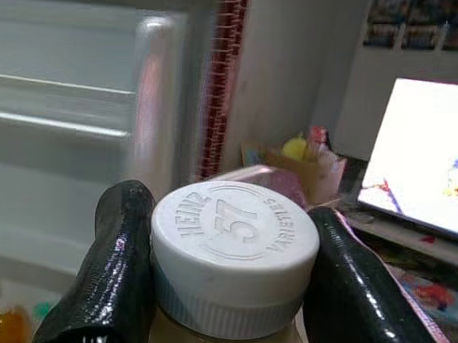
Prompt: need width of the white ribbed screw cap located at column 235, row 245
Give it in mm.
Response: Looks like 32mm.

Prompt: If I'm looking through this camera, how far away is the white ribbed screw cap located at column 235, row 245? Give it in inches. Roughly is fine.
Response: I'd say 3in.

